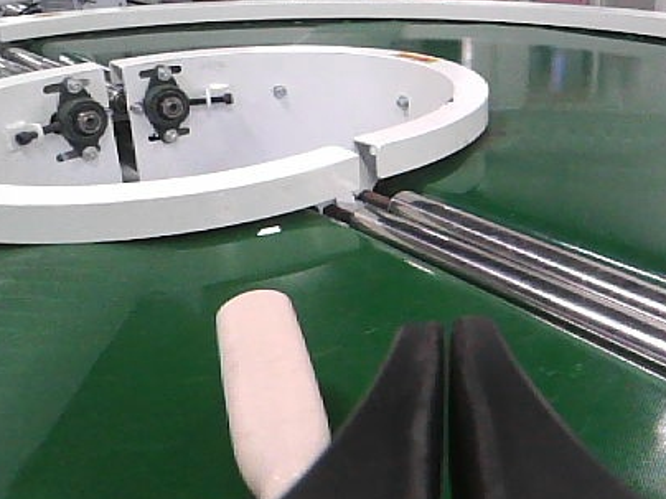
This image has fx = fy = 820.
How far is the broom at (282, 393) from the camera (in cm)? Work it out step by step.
Real size ~ 3.9 cm
Edge pixels: (226, 409), (318, 384)
Size in the image = sqrt((318 - 226)**2 + (409 - 384)**2) = 95 px
Distance = focal length * real size / size in the image = 820 * 3.9 / 95 = 33.7 cm
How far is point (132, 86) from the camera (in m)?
1.085
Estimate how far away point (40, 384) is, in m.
0.454
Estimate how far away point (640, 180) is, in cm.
74.3
